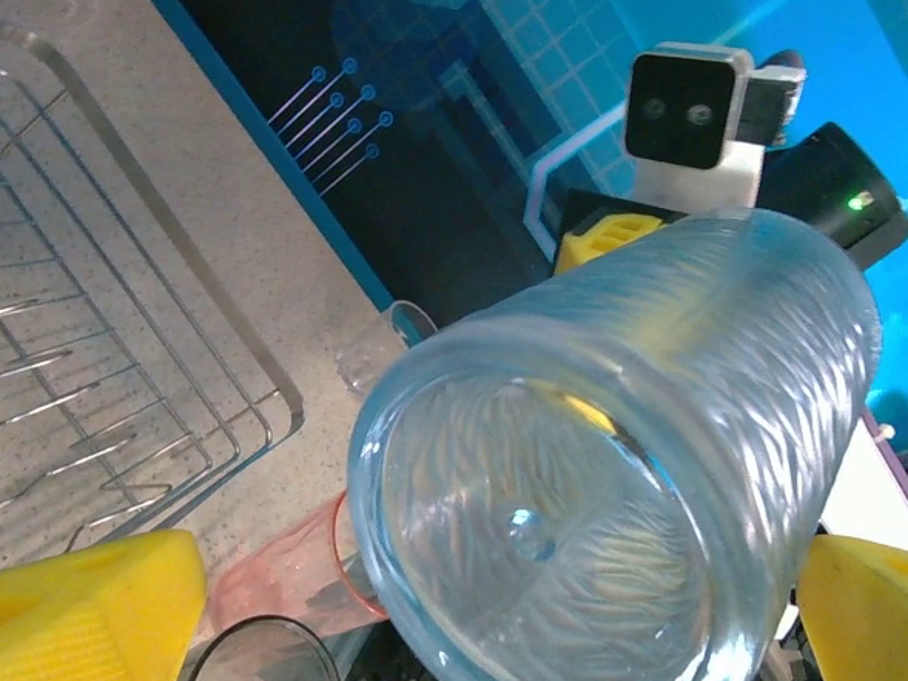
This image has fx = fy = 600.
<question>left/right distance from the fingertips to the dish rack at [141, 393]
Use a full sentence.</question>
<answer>The lateral move that lines the hand up with the dish rack is 10.3 inches to the left.</answer>
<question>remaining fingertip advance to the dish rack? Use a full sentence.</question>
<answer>Measured along the approach axis, the fingertips are short of the dish rack by 11.9 inches.</answer>
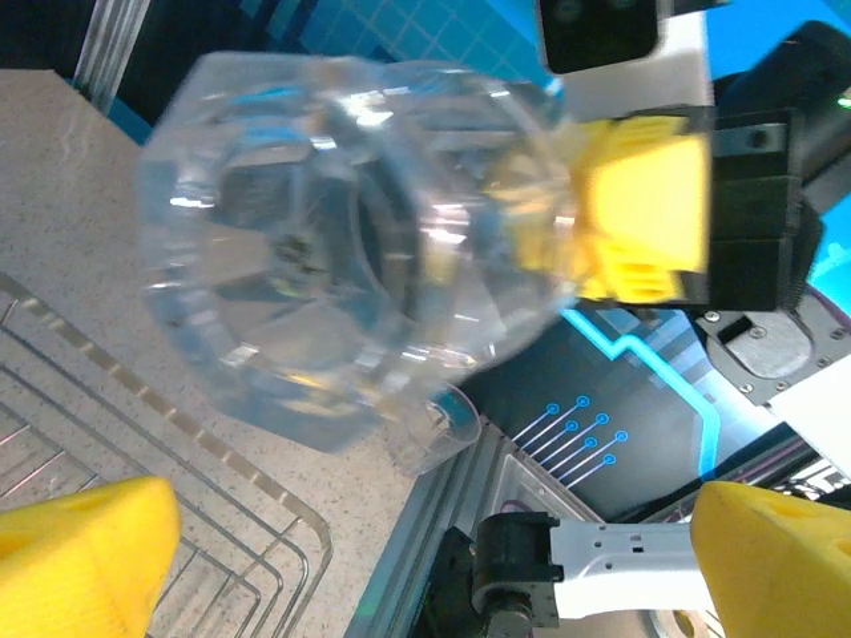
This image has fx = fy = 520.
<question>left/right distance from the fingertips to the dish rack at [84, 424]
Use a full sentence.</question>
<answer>The lateral move that lines the hand up with the dish rack is 11.0 inches to the left.</answer>
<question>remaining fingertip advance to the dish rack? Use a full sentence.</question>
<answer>Measured along the approach axis, the fingertips are short of the dish rack by 10.0 inches.</answer>
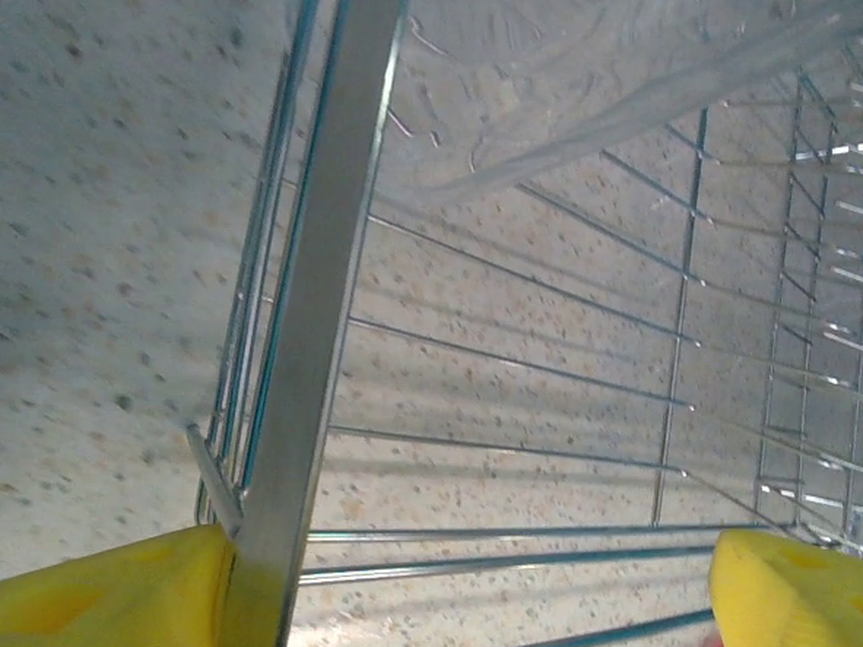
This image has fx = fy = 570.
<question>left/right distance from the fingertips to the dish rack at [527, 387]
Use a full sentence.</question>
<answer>The lateral move that lines the hand up with the dish rack is 0.8 inches to the right.</answer>
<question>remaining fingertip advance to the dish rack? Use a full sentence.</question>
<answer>Measured along the approach axis, the fingertips are short of the dish rack by 5.4 inches.</answer>
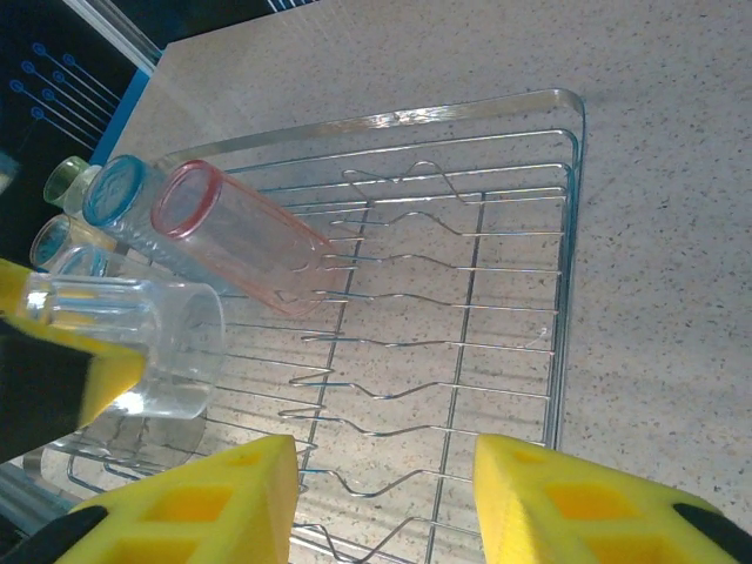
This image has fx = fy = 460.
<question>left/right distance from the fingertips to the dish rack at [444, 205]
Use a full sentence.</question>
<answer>The lateral move that lines the hand up with the dish rack is 2.3 inches to the right.</answer>
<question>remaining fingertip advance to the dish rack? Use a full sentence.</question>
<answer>Measured along the approach axis, the fingertips are short of the dish rack by 13.5 inches.</answer>
